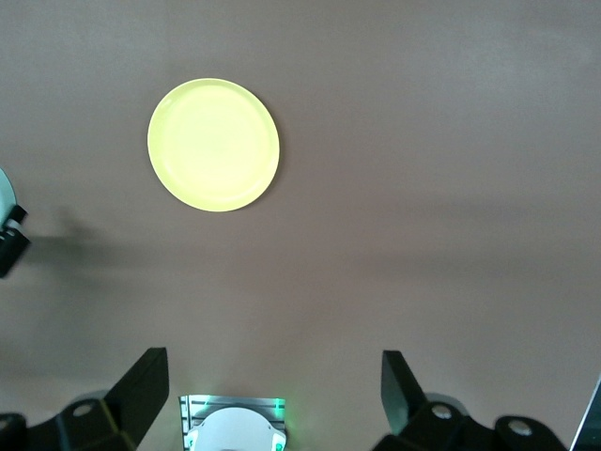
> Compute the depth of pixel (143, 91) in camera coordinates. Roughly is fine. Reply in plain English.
It's about 51cm away.
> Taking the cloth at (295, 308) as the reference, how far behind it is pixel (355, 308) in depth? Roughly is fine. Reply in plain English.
No cloth in view, so I can't say.
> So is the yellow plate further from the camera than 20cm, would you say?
yes
